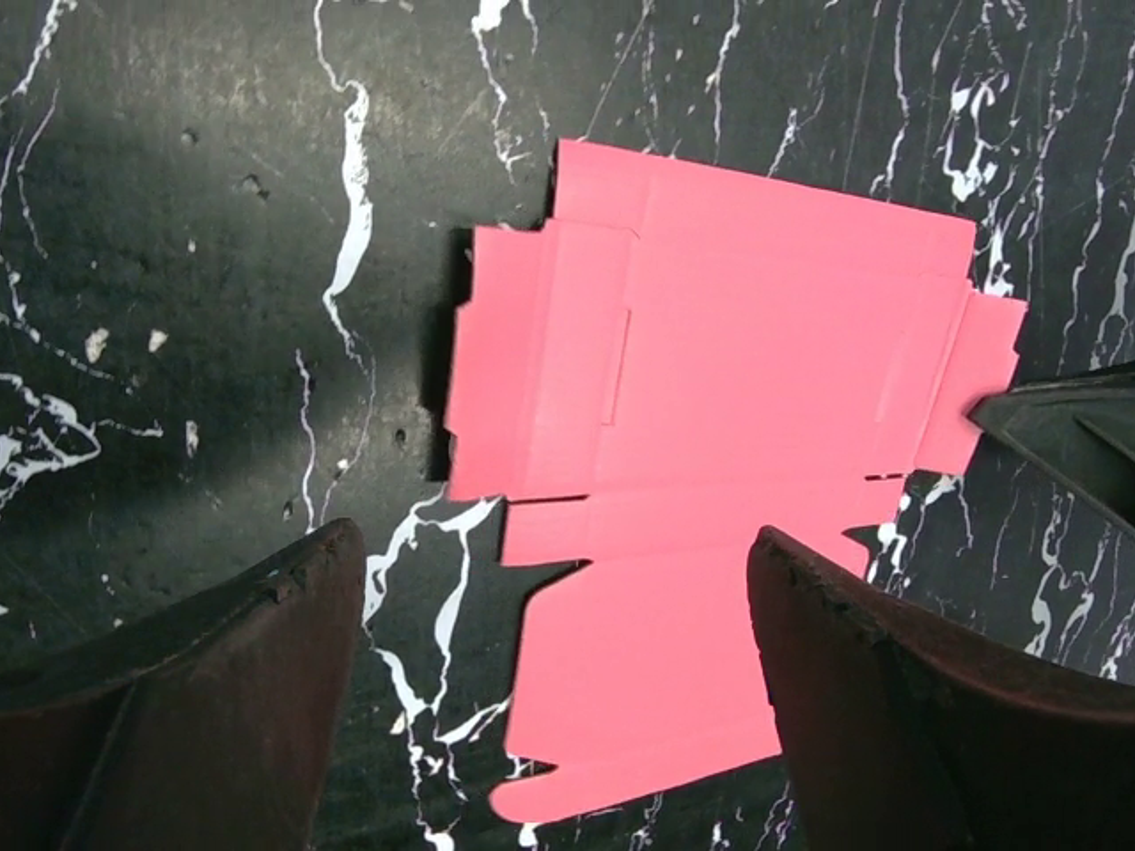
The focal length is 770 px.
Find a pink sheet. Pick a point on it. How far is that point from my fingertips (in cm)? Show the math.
Where the fingertips would meet: pixel (552, 524), depth: about 14.9 cm
Pink sheet: pixel (731, 350), depth: about 24.8 cm
Ahead = object depth - fingertip depth = 24.8 - 14.9 = 9.9 cm
Right of the fingertips: about 5.6 cm
Down from the fingertips: about -4.4 cm
Total distance = sqrt(ahead^2 + right^2 + down^2) = sqrt(9.9^2 + 5.6^2 + (-4.4)^2) = 12.2 cm
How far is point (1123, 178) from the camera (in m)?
0.329
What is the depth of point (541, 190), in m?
0.203
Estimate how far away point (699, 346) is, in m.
0.240
